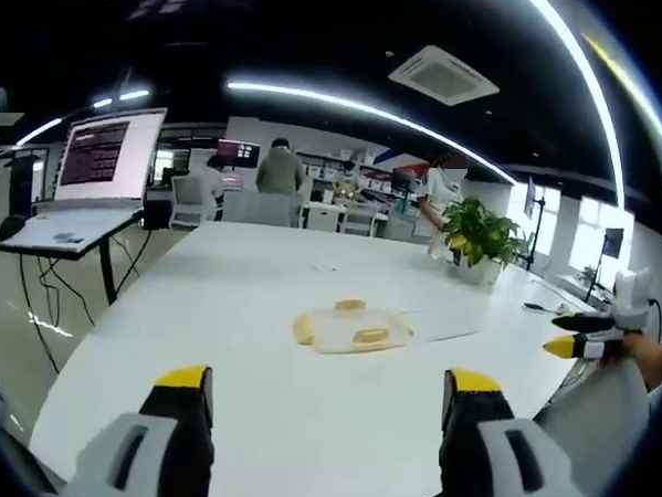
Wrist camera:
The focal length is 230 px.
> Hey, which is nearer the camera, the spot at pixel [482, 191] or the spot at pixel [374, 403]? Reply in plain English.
Of the spot at pixel [482, 191] and the spot at pixel [374, 403], the camera is closer to the spot at pixel [374, 403].
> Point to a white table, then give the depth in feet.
[200, 321], 1 foot
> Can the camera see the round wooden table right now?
no
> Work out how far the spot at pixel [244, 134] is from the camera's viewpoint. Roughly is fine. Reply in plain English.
Seen from the camera, the spot at pixel [244, 134] lies at a depth of 17 feet.
